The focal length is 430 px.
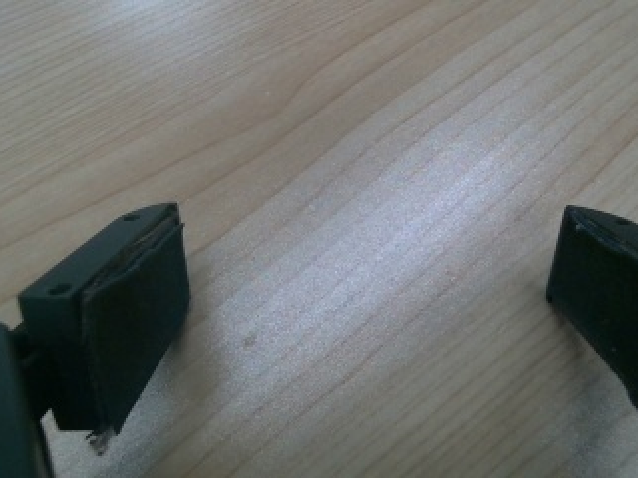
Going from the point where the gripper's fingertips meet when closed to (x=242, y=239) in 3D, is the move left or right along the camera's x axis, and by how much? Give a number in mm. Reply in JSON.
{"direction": "left", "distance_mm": 35}

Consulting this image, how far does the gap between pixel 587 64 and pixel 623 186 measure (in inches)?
1.70

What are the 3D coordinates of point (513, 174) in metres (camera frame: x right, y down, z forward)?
(0.053, -0.018, 0.115)

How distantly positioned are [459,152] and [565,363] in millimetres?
59

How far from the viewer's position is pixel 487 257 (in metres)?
0.10

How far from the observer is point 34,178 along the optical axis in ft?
0.38

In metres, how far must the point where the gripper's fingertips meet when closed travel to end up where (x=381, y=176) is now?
0.02

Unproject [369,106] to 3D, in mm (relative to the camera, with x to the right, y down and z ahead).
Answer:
(15, -38, 124)

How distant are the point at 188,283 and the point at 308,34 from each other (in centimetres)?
8.6

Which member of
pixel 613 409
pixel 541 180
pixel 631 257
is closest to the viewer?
pixel 631 257

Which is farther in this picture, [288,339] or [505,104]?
[505,104]

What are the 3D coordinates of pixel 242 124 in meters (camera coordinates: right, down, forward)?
(-0.021, -0.032, 0.122)

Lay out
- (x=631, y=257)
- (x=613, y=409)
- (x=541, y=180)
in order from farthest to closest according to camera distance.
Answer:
(x=541, y=180) > (x=613, y=409) > (x=631, y=257)

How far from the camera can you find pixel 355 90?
126 mm

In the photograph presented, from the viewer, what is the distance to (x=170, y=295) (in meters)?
0.09

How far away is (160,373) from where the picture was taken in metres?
0.10

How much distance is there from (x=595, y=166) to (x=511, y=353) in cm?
5.9

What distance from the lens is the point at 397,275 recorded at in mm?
104

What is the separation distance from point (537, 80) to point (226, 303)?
11.1 centimetres

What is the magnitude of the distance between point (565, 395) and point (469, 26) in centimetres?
11.2

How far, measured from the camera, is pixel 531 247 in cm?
10.6

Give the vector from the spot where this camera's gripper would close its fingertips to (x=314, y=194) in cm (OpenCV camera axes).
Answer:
(-1.7, -1.4, 0.2)

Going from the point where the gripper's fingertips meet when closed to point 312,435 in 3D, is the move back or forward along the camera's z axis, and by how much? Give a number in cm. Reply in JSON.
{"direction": "back", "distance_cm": 2.0}

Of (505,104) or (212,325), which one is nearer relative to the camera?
(212,325)

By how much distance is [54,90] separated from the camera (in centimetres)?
12.8

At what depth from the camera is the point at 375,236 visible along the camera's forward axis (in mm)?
108

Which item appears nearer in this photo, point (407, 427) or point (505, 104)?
point (407, 427)
